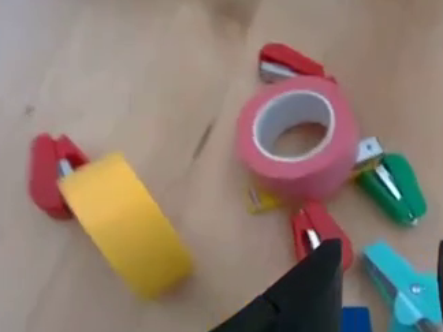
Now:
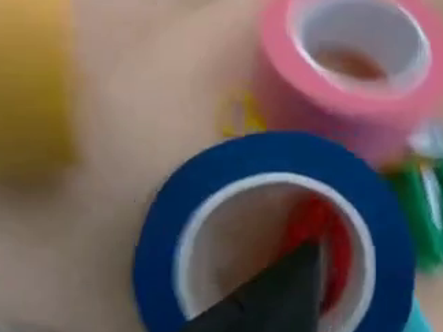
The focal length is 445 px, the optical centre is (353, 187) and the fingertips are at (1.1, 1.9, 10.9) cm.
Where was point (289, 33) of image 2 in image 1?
[255, 147]
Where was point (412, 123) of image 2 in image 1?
[351, 152]
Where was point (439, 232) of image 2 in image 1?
[400, 200]
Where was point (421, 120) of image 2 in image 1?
[356, 146]
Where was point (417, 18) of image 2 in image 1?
[319, 92]
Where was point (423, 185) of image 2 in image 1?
[377, 176]
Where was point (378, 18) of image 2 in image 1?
[299, 102]
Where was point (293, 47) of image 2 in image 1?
[261, 154]
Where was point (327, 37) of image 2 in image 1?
[279, 130]
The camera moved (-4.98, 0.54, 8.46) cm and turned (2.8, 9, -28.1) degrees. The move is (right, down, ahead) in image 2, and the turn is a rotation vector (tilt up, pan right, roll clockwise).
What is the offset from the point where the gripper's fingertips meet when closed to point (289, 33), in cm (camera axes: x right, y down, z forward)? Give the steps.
In image 1: (255, 147)
Lens distortion: small
Corrected for the turn = (255, 147) rotated by (-2.8, -9, 28.1) degrees = (209, 107)
Shift in x = 209 - 289 = -80 px
Pixels from centre = 209 - 353 = -144 px
Depth = (focal length * move right - pixels from centre * move ahead) / shift = (445 * (-4.98) - (-144) * 8.46) / (-80) = (-2216.1 - (-1218.24)) / (-80) = -997.86 / (-80) = 12.5 cm
Right of the camera = (x - centre x) * depth / focal length = (289 - 353) * 12.5 / 445 = -1.8 cm
Down from the camera = (y - centre y) * depth / focal length = (33 - 187) * 12.5 / 445 = -4.3 cm
Offset = (right, down, depth) - fingertips = (-1.8, -4.3, 12.5) - (1.1, 1.9, 10.9) = (-2.9, -6.2, 1.6) cm
Between the fingers? no
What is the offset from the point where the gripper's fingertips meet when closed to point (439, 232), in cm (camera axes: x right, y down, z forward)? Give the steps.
In image 1: (400, 200)
Lens distortion: small
Corrected for the turn = (400, 200) rotated by (-2.8, -9, 28.1) degrees = (316, 225)
Shift in x = 316 - 439 = -123 px
Pixels from centre = 316 - 353 = -37 px
Depth = (focal length * move right - pixels from centre * move ahead) / shift = (445 * (-4.98) - (-37) * 8.46) / (-123) = (-2216.1 - (-313.02)) / (-123) = -1903.08 / (-123) = 15.5 cm
Right of the camera = (x - centre x) * depth / focal length = (439 - 353) * 15.5 / 445 = 3.0 cm
Down from the camera = (y - centre y) * depth / focal length = (232 - 187) * 15.5 / 445 = 1.6 cm
Offset = (right, down, depth) - fingertips = (3.0, 1.6, 15.5) - (1.1, 1.9, 10.9) = (1.9, -0.3, 4.6) cm
Between the fingers? no
